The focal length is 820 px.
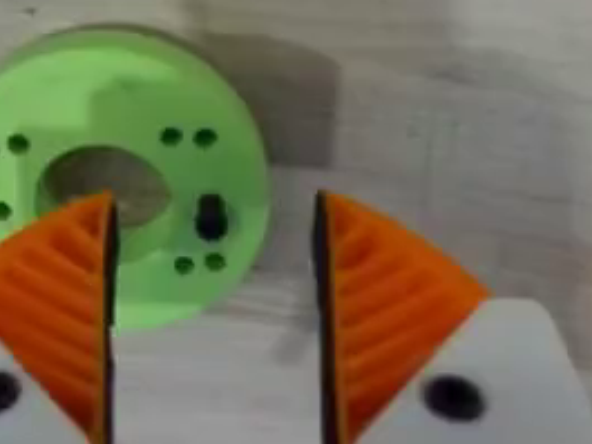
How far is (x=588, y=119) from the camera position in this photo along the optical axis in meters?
0.231

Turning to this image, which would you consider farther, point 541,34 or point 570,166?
point 570,166

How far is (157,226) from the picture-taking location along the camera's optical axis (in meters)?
0.228

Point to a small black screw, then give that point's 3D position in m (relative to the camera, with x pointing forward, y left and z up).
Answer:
(211, 213), at (0.214, 0.023, 0.002)

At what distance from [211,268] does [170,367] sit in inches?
2.32

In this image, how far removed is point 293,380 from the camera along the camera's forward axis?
278mm

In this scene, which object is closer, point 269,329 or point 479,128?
point 479,128

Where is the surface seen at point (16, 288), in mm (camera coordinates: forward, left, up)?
(159, 56, -14)

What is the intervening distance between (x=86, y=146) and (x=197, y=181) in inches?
1.40

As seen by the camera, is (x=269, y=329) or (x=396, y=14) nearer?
(x=396, y=14)

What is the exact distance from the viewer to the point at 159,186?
0.230 metres

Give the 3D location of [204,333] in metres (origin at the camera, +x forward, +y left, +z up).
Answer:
(0.265, 0.030, -0.036)

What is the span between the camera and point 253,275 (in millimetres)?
253

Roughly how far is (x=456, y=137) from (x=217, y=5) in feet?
0.249

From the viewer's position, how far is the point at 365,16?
21.1cm

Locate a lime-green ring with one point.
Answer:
(108, 92)

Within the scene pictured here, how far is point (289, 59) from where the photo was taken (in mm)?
216

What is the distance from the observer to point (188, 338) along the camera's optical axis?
266mm

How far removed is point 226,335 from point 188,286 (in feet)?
0.134
